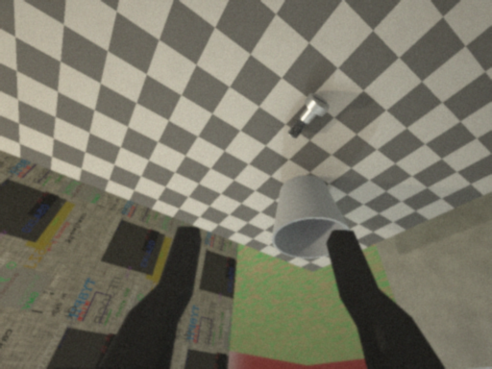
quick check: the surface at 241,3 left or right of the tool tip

That's left.

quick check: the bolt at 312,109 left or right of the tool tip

That's right.

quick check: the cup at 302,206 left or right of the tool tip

That's right.

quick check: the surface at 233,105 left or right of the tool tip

That's left.

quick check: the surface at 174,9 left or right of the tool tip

That's left.

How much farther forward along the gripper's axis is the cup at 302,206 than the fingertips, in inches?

About 4.1in.

